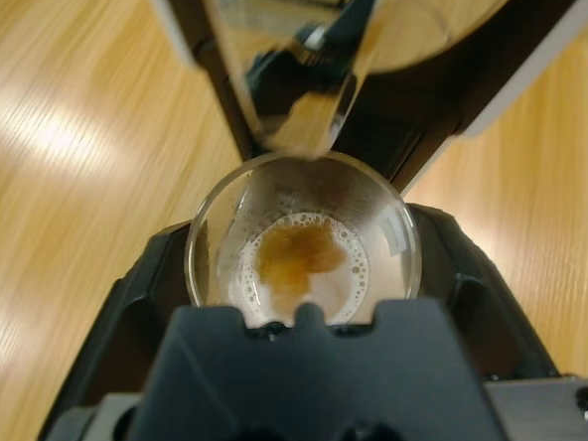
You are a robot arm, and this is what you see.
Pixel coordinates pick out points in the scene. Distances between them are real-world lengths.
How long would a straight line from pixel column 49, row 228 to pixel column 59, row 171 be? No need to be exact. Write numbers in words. four centimetres
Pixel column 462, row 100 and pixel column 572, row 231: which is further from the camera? pixel column 572, row 231
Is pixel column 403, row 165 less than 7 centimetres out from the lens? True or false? false
